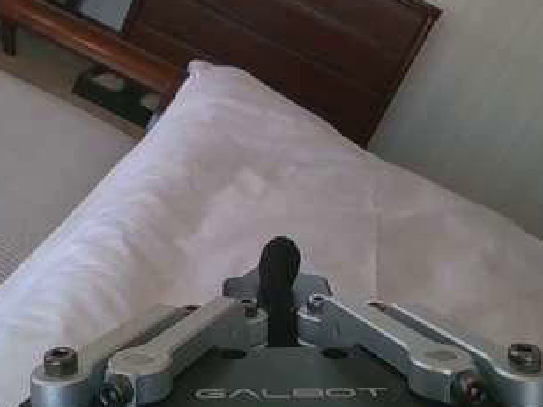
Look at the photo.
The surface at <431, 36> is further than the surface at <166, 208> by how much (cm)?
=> 241 cm
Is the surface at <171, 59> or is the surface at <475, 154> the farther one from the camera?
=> the surface at <475, 154>
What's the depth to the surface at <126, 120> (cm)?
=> 270 cm
